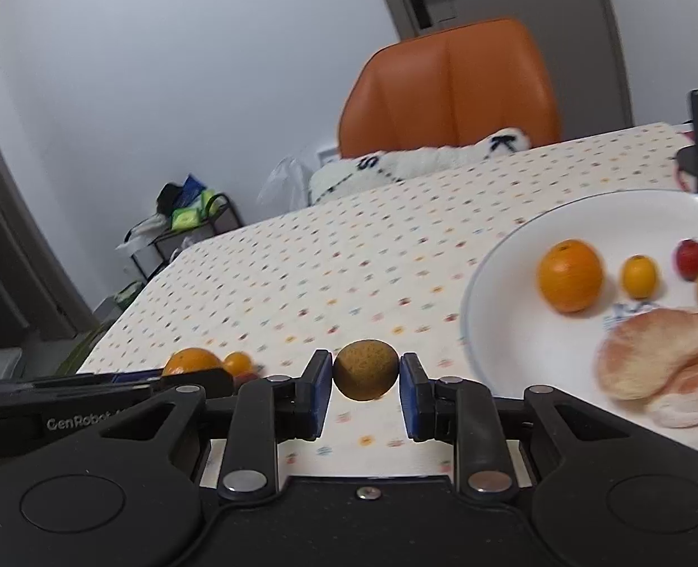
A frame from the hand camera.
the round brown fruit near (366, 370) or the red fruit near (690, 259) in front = The round brown fruit
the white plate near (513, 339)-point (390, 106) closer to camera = The white plate near (513, 339)
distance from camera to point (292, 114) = 1673 mm
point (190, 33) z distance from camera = 1511 mm
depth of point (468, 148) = 678 mm
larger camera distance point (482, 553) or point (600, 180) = Point (600, 180)
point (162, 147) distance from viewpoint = 1863 mm
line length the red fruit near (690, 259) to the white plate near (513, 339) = 122 mm
